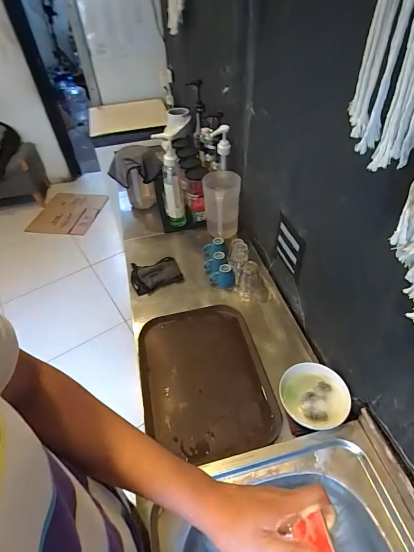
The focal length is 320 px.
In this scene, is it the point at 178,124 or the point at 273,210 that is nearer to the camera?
the point at 273,210

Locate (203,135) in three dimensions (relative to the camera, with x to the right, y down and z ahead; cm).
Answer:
(-1.6, -58.6, 132.2)

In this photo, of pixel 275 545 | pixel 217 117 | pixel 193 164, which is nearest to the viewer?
pixel 275 545

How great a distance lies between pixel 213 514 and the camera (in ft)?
1.12

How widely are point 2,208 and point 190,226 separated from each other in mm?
1967

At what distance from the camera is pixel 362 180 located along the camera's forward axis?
67.2cm

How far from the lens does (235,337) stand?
86.8 centimetres

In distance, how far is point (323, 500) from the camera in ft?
1.16

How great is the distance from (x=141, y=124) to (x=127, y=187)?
82.8cm

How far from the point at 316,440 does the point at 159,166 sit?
3.556ft

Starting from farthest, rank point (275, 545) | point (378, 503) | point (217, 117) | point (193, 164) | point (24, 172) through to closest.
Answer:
1. point (24, 172)
2. point (193, 164)
3. point (217, 117)
4. point (378, 503)
5. point (275, 545)

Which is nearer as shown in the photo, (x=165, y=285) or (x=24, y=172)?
(x=165, y=285)

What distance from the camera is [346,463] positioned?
65.5cm

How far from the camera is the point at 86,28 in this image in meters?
1.80

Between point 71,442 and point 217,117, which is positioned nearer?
point 71,442

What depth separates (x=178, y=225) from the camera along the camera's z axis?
1.24m

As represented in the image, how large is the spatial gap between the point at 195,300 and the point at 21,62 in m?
2.22

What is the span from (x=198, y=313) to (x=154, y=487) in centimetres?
59.7

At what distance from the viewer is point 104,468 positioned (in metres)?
0.35

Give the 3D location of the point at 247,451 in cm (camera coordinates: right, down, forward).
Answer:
(8.5, 36.3, 65.5)

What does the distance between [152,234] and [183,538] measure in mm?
922

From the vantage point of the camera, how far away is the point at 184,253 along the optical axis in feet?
4.06

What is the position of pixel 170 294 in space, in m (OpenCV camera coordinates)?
(-0.116, 0.058, 1.007)
